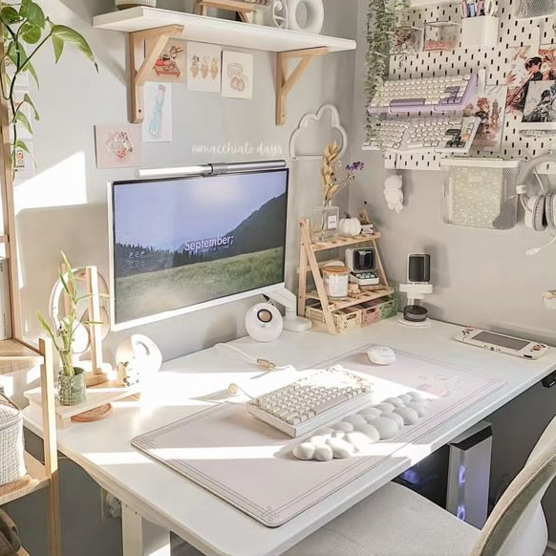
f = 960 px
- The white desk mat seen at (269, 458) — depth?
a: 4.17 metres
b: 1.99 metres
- b
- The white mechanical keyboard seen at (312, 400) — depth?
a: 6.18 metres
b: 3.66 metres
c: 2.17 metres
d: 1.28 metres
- c
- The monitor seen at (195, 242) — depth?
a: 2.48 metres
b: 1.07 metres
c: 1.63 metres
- a
